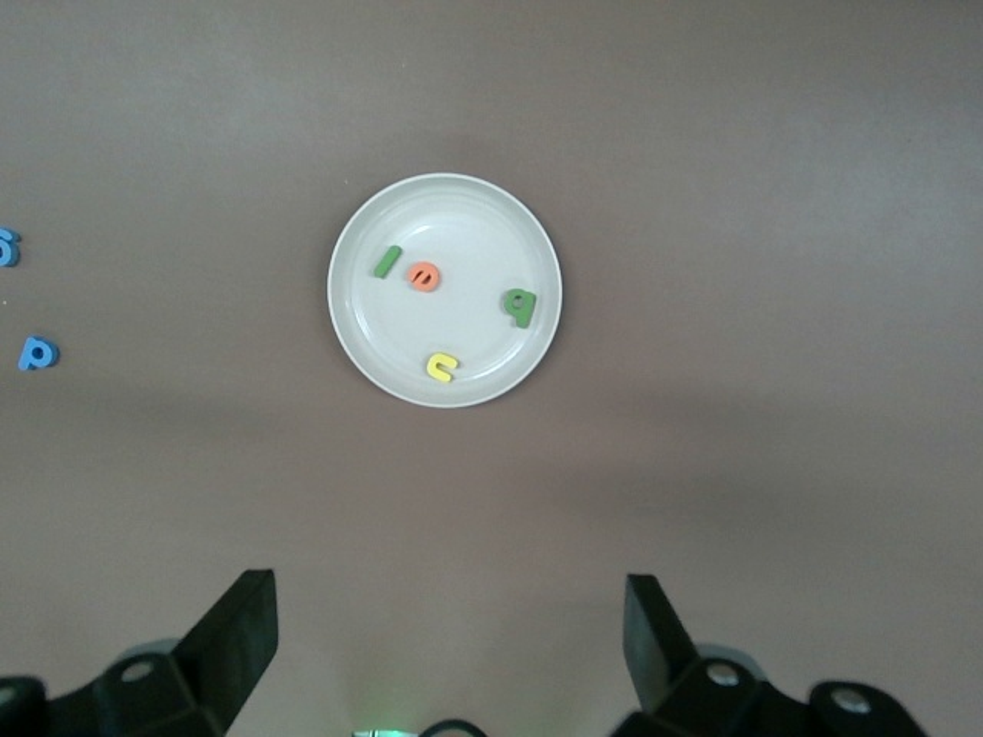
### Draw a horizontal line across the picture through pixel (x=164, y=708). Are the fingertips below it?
no

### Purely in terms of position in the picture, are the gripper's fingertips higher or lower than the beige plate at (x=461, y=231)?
lower

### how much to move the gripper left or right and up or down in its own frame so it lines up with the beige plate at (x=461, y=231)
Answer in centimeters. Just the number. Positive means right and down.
(-1.5, -13.9)

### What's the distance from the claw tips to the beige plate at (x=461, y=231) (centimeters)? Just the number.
39.1

